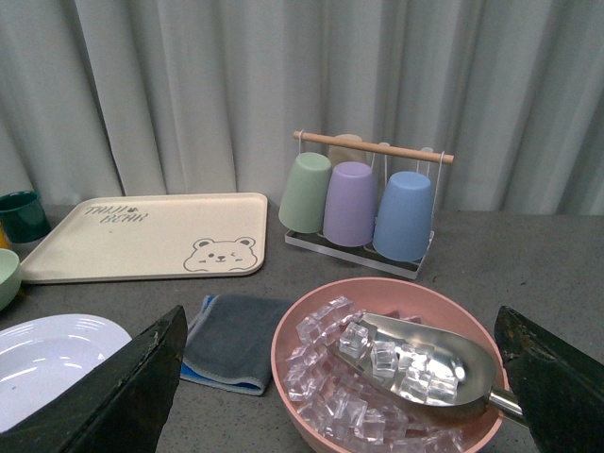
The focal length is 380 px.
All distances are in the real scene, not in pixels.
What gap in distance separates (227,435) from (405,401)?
17.8 cm

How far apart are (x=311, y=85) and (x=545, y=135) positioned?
45.0 centimetres

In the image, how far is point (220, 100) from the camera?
0.677 m

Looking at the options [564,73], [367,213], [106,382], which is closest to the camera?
[106,382]

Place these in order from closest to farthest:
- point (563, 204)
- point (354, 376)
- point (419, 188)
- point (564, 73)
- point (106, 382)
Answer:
point (106, 382) → point (354, 376) → point (419, 188) → point (564, 73) → point (563, 204)

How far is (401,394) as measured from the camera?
0.315m

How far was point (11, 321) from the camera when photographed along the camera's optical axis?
500mm

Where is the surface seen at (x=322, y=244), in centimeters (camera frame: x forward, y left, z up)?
(62.4, -3.3, -2.3)

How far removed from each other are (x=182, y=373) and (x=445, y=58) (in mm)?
615

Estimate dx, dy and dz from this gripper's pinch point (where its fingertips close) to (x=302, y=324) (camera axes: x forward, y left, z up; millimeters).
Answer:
(280, 8, -72)

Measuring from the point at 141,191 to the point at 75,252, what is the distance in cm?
19.4

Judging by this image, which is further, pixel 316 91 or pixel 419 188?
pixel 316 91

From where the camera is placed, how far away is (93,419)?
0.207 feet

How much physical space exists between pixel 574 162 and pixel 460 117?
231mm

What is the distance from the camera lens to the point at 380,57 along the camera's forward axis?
0.627 meters

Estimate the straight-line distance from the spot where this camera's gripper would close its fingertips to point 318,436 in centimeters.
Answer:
20.7

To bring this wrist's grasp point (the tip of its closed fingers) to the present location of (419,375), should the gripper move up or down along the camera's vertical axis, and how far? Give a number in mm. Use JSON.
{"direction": "down", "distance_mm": 102}

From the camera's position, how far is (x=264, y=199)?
30.43 inches

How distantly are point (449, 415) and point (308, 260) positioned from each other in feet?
1.173

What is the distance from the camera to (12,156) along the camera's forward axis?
28.75 inches

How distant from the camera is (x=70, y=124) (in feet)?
2.249

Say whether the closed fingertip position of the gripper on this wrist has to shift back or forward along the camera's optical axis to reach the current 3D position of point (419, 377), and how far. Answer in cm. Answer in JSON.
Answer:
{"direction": "forward", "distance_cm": 22.0}

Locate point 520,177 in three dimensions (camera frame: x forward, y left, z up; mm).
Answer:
(759, -443, 108)

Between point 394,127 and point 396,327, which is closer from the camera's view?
point 396,327

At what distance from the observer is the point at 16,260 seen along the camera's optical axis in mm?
523

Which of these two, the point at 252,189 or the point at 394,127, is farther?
the point at 252,189

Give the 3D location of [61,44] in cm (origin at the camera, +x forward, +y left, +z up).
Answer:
(61.6, 39.9, 30.9)
